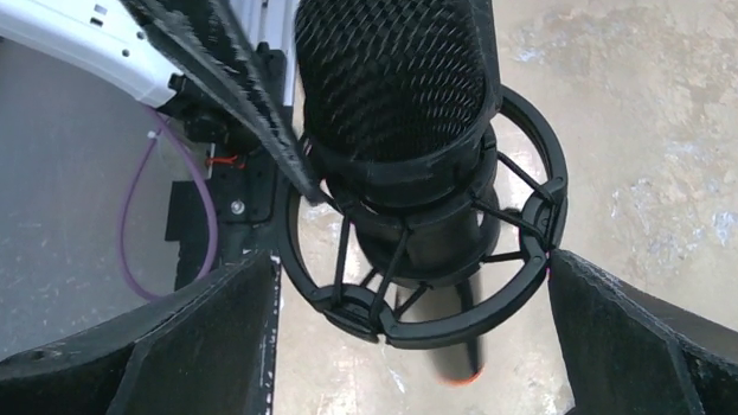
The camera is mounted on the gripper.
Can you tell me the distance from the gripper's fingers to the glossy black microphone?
55 mm
